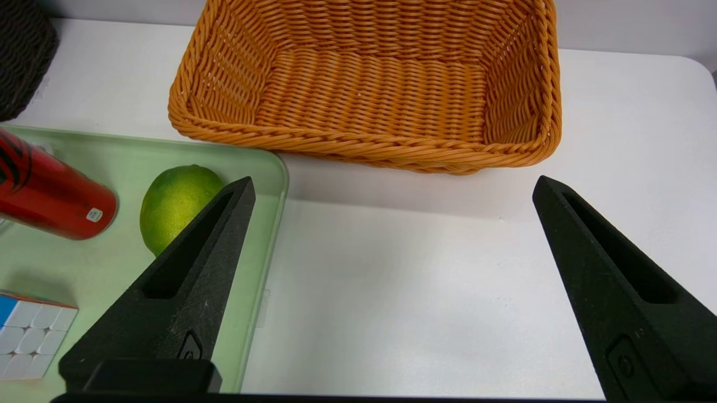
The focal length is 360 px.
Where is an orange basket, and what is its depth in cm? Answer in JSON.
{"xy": [364, 146], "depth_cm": 25.8}
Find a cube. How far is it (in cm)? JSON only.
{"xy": [28, 330], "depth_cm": 26.7}
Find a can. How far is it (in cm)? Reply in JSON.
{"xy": [51, 196], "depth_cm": 27.4}
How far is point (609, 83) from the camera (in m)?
0.374
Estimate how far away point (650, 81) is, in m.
0.372
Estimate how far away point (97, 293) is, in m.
0.312
